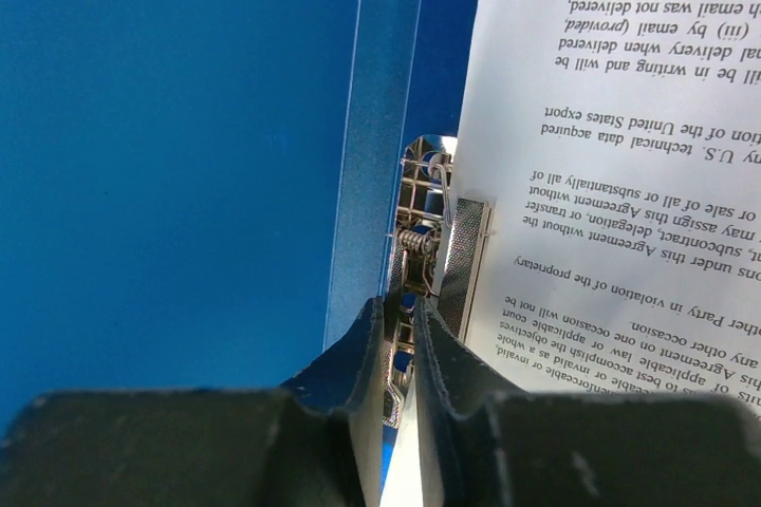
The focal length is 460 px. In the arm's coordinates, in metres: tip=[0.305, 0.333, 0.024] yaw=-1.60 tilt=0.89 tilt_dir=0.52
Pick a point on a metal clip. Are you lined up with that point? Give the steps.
Metal clip: pixel (425, 238)
Where the gripper would land if it went straight down: (410, 304)
Offset right in the image: about 0.004 m
Offset up in the image: about 0.022 m
Image right, in the arm's axes = (cos(yaw), sin(yaw)) = (cos(-1.60), sin(-1.60)) = (-0.029, -1.000)
Image up, in the arm's axes = (-sin(yaw), cos(yaw)) = (1.000, -0.029)
Move = offset right * image right + offset up * image up = 0.004 * (-0.029, -1.000) + 0.022 * (1.000, -0.029) = (0.022, -0.005) m
Target = tip + move = (0.305, 0.333) + (0.022, -0.005) = (0.327, 0.328) m
Length of the move = sqrt(0.022^2 + (-0.005)^2) = 0.023 m
Lined up (within 0.02 m)? 0.023 >= 0.02, so no
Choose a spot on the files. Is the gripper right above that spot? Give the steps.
Files: pixel (678, 190)
Where the gripper would land if it went straight down: (410, 304)
Offset right in the image: about 0.076 m
Offset up in the image: about 0.038 m
Image right, in the arm's axes = (cos(yaw), sin(yaw)) = (cos(-1.60), sin(-1.60)) = (-0.029, -1.000)
Image up, in the arm's axes = (-sin(yaw), cos(yaw)) = (1.000, -0.029)
Move = offset right * image right + offset up * image up = 0.076 * (-0.029, -1.000) + 0.038 * (1.000, -0.029) = (0.036, -0.077) m
Target = tip + move = (0.305, 0.333) + (0.036, -0.077) = (0.341, 0.256) m
Length of the move = sqrt(0.036^2 + (-0.077)^2) = 0.085 m
Lined up (within 0.02 m)? 0.085 >= 0.02, so no
